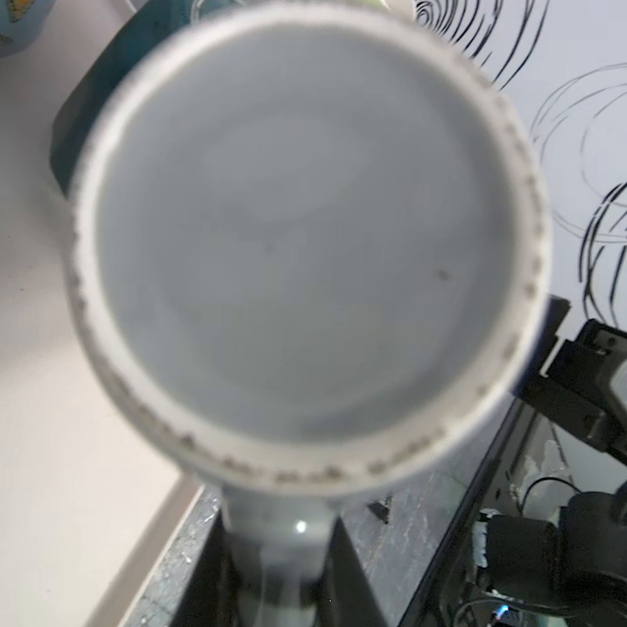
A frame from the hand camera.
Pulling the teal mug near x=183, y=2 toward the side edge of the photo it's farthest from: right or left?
right
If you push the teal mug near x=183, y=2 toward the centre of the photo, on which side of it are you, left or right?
left
